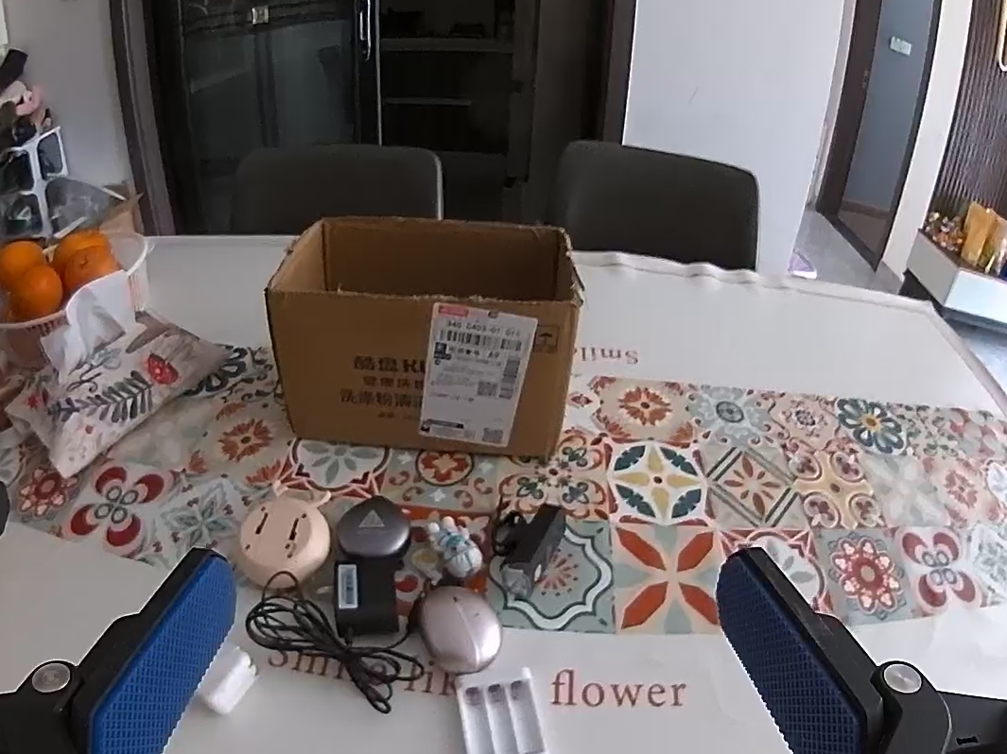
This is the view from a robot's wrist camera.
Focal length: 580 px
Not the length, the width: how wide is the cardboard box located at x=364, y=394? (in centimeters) It measures about 23.7 cm.
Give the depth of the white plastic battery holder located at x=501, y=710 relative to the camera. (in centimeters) It's roughly 32.4 cm from the lens.
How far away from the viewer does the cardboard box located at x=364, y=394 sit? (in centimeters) It's 47.5 cm away.
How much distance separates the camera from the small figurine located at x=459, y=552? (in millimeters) That's 395 mm.
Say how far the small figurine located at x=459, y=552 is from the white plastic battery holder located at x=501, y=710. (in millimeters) Close to 115 mm.
